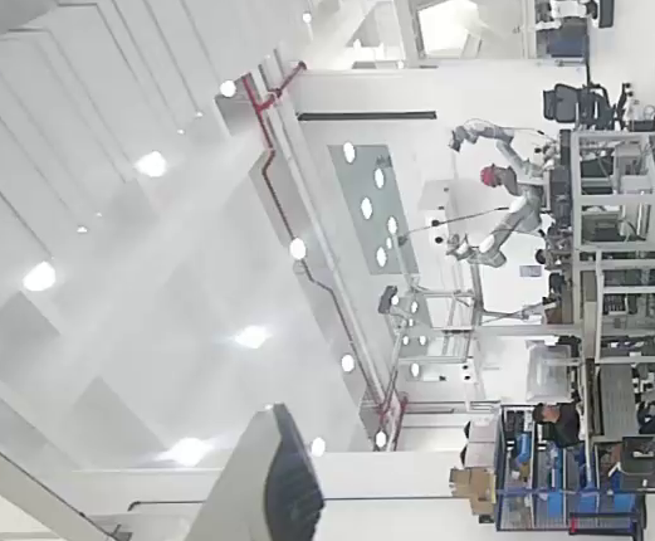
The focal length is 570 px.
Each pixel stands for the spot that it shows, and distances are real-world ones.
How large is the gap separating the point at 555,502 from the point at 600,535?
65.1 cm

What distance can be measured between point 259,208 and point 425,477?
338.1 cm

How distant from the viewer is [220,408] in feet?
21.614

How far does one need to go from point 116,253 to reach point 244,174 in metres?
1.521

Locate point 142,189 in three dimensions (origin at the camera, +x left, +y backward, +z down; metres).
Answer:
(1.331, -5.778, -0.589)

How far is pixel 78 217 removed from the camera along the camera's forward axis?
177.96 inches

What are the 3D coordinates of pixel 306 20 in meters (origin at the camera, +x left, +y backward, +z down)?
(0.059, -7.007, -2.568)

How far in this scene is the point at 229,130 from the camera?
6560 millimetres

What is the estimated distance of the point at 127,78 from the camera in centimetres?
475.9

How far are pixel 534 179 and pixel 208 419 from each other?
4153 mm

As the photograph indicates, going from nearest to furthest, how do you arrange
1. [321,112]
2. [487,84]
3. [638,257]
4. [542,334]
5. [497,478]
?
1. [638,257]
2. [542,334]
3. [497,478]
4. [487,84]
5. [321,112]

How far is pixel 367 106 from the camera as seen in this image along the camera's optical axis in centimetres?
701.9

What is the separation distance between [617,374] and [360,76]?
14.926 feet

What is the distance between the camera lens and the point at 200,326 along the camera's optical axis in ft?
21.139

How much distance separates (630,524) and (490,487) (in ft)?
4.661

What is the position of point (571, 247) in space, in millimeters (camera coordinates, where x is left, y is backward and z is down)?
(-1790, -4052, -217)

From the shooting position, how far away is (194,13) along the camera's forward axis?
5.310 meters

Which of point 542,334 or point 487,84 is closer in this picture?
point 542,334

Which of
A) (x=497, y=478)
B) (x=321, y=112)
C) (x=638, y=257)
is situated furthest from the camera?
(x=321, y=112)

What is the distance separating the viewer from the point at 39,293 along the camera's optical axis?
5.102 metres

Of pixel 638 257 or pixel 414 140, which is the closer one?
pixel 638 257

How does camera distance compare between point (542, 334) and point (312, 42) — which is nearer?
point (542, 334)

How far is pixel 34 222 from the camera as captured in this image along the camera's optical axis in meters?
4.250
